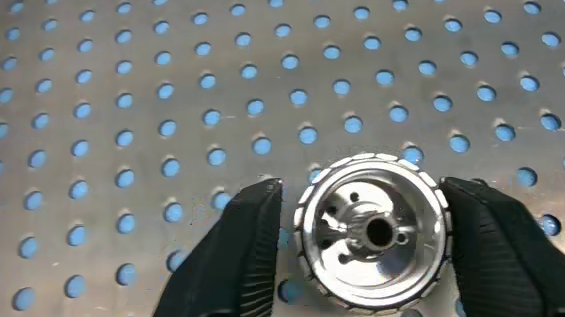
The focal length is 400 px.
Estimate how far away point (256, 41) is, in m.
0.158
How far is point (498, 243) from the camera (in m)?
0.073
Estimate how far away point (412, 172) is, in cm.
9.9
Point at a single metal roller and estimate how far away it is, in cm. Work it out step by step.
Location: (373, 234)
Edge pixels: (360, 154), (387, 308)
Size in the image = sqrt((387 - 360)^2 + (308 - 154)^2) = 156 px
Actual size: about 3.7 cm
Distance from the camera = focal length * actual size / size in the image = 400 * 3.7 / 156 = 9.5 cm
